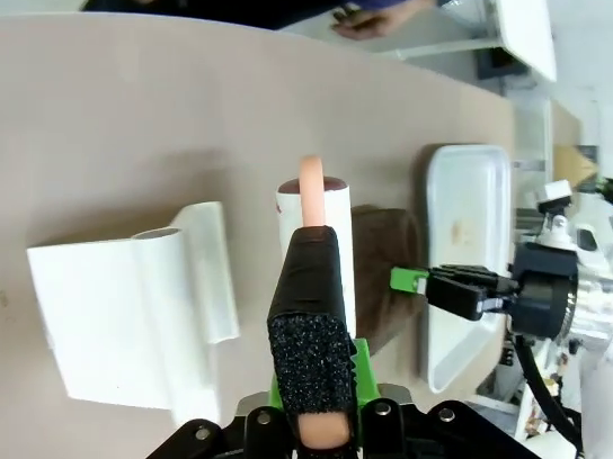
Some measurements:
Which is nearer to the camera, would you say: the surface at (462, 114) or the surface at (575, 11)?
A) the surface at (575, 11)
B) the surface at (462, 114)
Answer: B
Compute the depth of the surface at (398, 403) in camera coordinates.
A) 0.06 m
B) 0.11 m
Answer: B
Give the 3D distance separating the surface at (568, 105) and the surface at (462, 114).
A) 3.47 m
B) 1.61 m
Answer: A
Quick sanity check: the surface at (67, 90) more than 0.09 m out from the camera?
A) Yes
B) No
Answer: A
